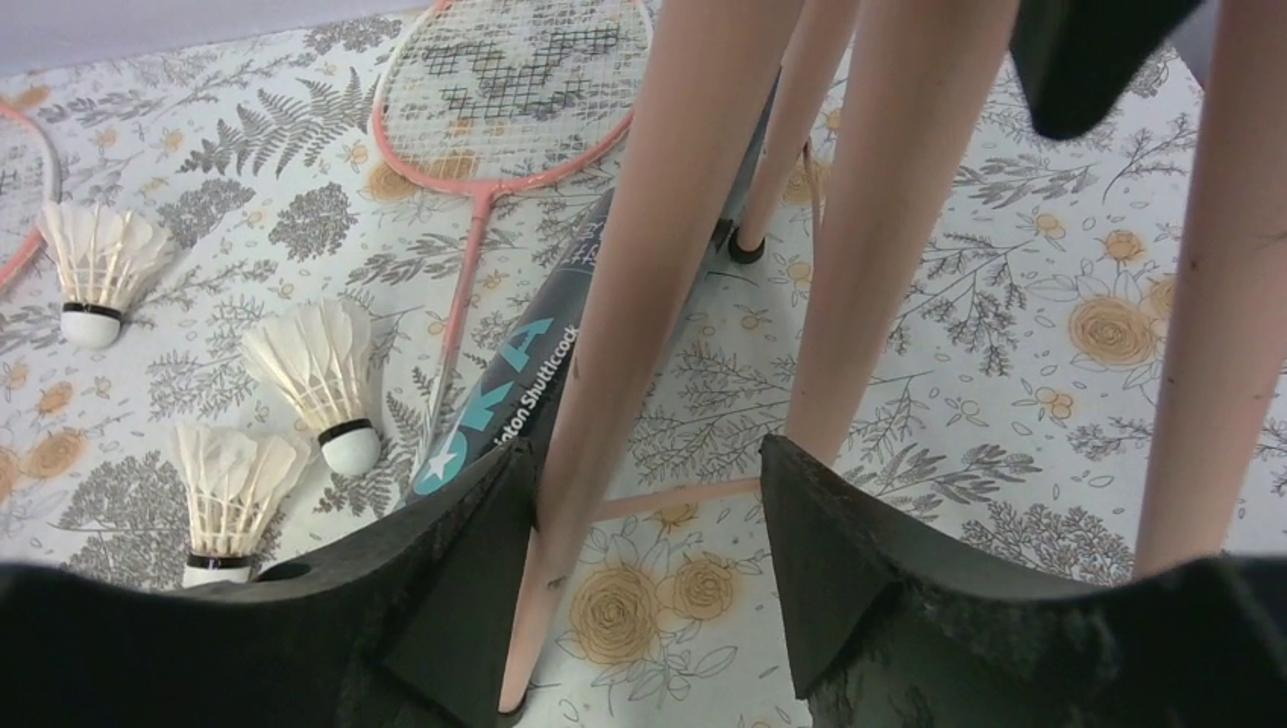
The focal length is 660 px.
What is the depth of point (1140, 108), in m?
0.386
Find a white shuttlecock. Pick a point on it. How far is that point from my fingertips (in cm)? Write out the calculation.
Where the fingertips would meet: pixel (646, 452), depth ≈ 14.9 cm
White shuttlecock: pixel (114, 249), depth ≈ 38.0 cm
Forward = object depth - fingertip depth = 38.0 - 14.9 = 23.1 cm
Right of the fingertips ≈ -31.3 cm
Down from the fingertips ≈ -9.0 cm
Distance = sqrt(forward^2 + right^2 + down^2) = sqrt(23.1^2 + (-31.3)^2 + (-9.0)^2) = 39.9 cm
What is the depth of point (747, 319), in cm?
35.3
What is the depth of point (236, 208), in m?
0.438
